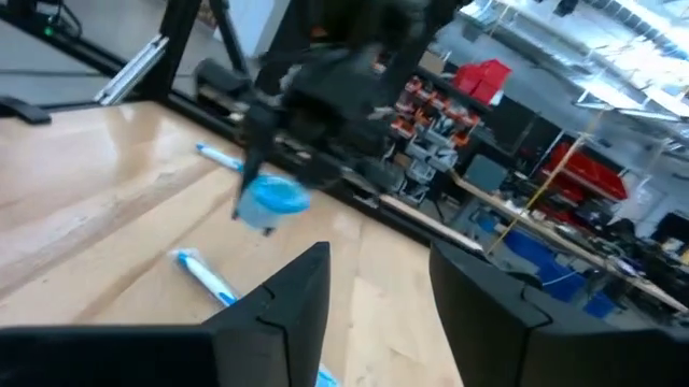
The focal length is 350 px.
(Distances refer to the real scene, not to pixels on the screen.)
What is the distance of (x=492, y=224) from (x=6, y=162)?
356.6 centimetres

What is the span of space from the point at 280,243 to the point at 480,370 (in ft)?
1.201

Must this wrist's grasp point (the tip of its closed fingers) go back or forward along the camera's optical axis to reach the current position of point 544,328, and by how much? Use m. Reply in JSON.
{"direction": "back", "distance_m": 0.052}

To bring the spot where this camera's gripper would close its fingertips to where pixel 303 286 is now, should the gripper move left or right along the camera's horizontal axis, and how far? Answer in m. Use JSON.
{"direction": "left", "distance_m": 0.020}

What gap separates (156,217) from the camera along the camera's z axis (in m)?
0.348

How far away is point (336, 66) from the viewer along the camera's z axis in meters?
0.245

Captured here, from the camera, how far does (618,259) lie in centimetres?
238.7

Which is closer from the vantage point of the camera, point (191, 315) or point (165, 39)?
point (191, 315)

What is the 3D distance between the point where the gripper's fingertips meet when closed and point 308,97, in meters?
0.179

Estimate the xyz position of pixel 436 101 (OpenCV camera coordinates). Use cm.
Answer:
(54.9, -57.1, 211.5)

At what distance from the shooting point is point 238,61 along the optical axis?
0.577m

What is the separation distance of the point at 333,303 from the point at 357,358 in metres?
0.067

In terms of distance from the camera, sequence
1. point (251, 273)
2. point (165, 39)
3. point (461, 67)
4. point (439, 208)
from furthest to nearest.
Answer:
1. point (439, 208)
2. point (461, 67)
3. point (165, 39)
4. point (251, 273)

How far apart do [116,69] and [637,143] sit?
5040mm

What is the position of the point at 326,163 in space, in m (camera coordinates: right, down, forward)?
(-0.016, -0.025, 0.282)

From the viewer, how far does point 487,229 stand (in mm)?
3432

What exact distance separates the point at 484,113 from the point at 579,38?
2.697 meters

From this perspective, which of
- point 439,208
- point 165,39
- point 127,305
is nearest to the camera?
point 127,305

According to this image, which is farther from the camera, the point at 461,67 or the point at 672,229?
the point at 672,229

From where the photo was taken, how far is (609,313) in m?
2.879

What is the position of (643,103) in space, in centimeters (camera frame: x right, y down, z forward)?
(333.5, -103.1, 387.2)

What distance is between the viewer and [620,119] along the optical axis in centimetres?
393.7

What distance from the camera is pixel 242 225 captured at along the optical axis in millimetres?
415

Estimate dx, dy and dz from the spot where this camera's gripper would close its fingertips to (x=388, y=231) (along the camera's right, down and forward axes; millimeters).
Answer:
(65, 47, 518)

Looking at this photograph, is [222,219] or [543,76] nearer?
[222,219]

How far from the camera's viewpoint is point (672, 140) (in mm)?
3847

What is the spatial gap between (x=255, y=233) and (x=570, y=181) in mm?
4105
